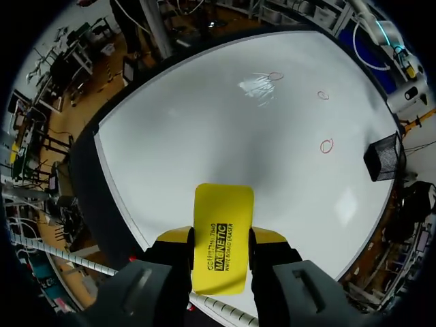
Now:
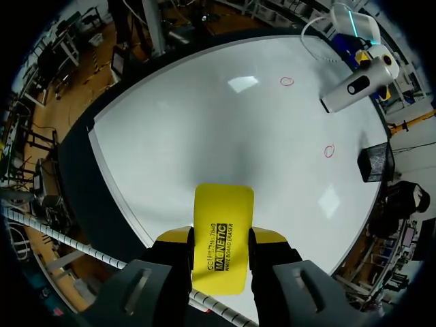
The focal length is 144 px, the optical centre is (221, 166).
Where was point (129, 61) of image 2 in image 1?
[137, 69]
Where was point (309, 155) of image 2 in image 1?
[301, 151]
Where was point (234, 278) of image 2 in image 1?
moved
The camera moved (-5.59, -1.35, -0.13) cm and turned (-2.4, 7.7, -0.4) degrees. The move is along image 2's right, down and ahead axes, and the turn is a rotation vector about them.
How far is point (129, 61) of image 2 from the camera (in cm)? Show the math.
In image 1: (137, 69)
Lens distortion: too large to triangulate
Depth ~ 54.7 cm
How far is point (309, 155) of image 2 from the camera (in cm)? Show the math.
In image 1: (301, 151)
Lens distortion: too large to triangulate
Depth ~ 21.8 cm
